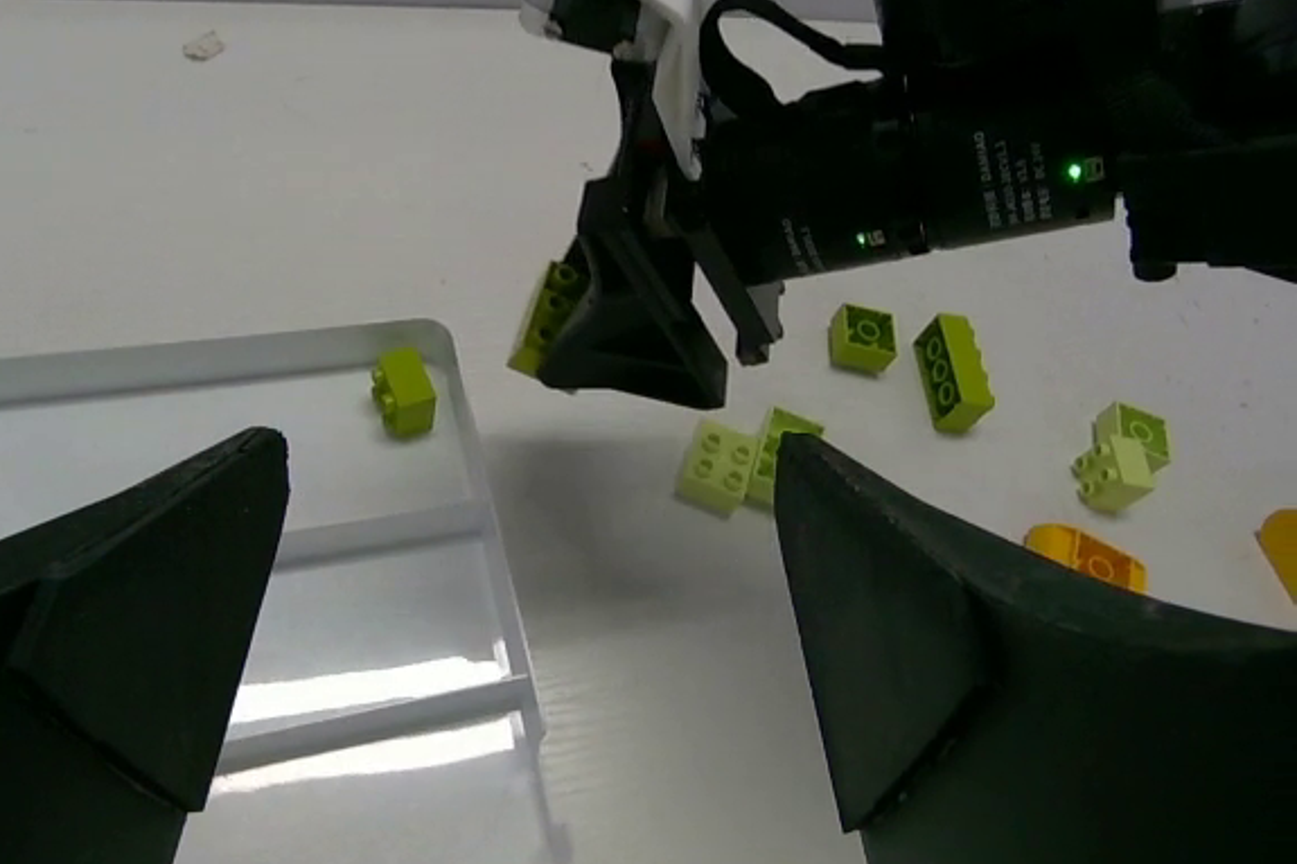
Input: Which is nearer the right edge of the frame, the green cube at column 718, row 461 or the green brick at column 948, row 359?
Output: The green brick
Input: In the camera view, does sliding the green cube at column 718, row 461 toward the green brick at column 948, row 359 mean moving it left or right?
Output: Right
Input: If only the left half of the picture were kept, would the part of the tray at column 382, row 761 be cropped out?
Output: No
